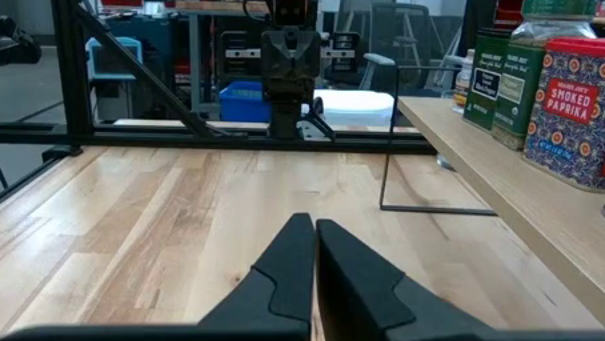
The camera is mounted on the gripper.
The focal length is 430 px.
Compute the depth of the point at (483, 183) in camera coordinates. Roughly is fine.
27 cm.
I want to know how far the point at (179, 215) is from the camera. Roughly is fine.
52 cm.
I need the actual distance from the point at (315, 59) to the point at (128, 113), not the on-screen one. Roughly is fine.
249 cm.
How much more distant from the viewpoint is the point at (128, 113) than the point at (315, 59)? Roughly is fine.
220 cm.
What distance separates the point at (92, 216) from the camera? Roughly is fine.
50 cm.
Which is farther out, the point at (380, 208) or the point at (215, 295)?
The point at (380, 208).
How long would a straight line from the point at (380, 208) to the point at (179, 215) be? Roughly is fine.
26 cm.
